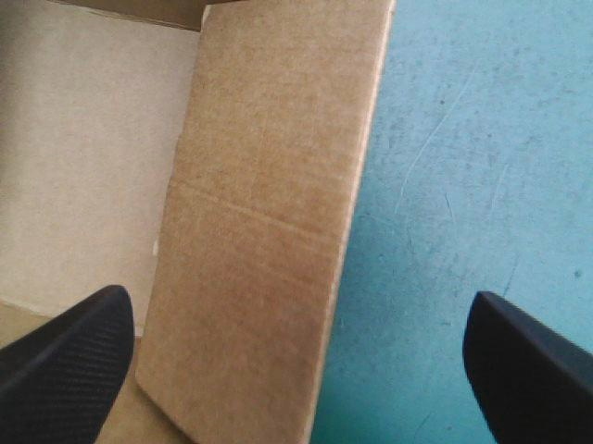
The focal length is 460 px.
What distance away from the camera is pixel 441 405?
25.1cm

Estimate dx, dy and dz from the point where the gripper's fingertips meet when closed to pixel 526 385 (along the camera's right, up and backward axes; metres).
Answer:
(0.046, -0.006, 0.028)

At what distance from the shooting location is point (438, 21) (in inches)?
10.06

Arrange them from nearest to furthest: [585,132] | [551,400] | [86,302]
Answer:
[551,400], [86,302], [585,132]

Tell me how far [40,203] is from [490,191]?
0.26 metres

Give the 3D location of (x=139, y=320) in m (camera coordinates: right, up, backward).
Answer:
(-0.090, -0.069, -0.266)

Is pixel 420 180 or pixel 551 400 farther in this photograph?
pixel 420 180

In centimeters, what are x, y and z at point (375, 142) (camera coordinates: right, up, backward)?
(4.5, 3.2, -25.7)

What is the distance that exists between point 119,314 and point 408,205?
0.588 feet

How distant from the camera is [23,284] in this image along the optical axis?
0.889 feet

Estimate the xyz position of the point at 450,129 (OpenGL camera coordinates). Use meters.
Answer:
(0.086, 0.039, -0.254)

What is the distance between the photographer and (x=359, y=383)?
10.06 inches

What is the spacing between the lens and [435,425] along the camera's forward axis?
9.90 inches

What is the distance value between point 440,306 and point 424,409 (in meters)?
0.06

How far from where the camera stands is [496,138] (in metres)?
0.25

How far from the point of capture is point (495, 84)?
0.827ft

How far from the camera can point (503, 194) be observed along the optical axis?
25.1cm

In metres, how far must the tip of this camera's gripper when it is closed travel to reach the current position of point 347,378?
0.15

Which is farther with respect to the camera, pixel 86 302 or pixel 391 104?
pixel 391 104

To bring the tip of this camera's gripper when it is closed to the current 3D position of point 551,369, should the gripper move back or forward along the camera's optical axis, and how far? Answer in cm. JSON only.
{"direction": "back", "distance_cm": 3.6}

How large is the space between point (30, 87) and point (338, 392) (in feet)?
0.83

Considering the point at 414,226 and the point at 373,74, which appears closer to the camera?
the point at 373,74

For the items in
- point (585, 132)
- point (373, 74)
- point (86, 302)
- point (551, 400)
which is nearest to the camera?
point (551, 400)

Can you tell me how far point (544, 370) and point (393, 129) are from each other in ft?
0.60

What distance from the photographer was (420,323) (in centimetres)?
25.3

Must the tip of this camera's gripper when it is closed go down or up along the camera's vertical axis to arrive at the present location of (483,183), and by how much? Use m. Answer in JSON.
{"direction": "up", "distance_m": 0.041}

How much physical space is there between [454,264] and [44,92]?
0.839 feet
